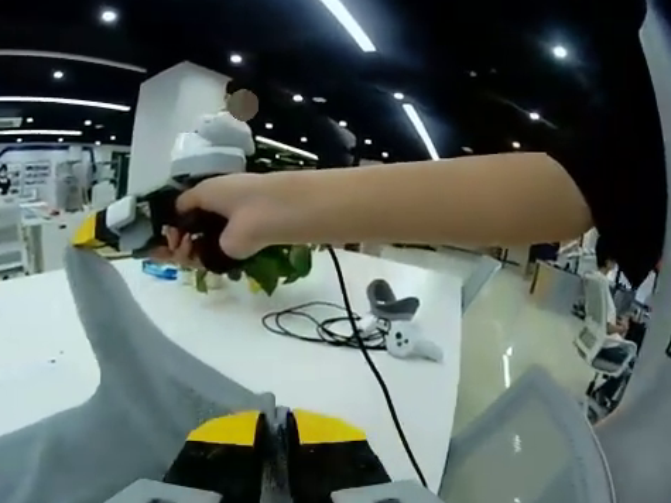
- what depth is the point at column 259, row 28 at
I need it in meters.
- 2.491 m
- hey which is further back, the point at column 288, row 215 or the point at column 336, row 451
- The point at column 288, row 215
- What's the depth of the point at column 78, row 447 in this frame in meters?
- 0.186 m
